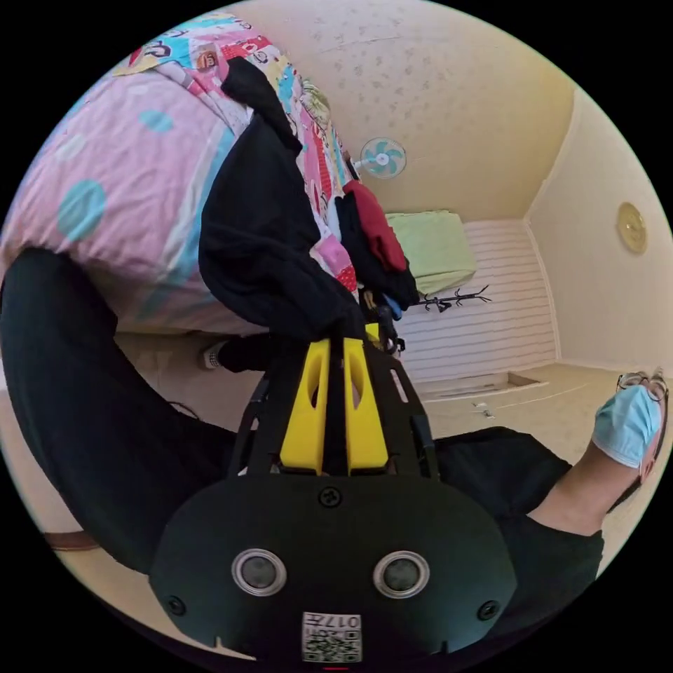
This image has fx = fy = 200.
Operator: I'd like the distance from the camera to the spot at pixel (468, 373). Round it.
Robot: The spot at pixel (468, 373) sits about 2.1 m away.
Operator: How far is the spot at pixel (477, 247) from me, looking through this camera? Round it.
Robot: That's 2.0 m.
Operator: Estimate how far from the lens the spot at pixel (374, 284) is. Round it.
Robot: Its depth is about 0.7 m.
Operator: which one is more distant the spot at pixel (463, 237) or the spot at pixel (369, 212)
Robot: The farther one is the spot at pixel (463, 237).
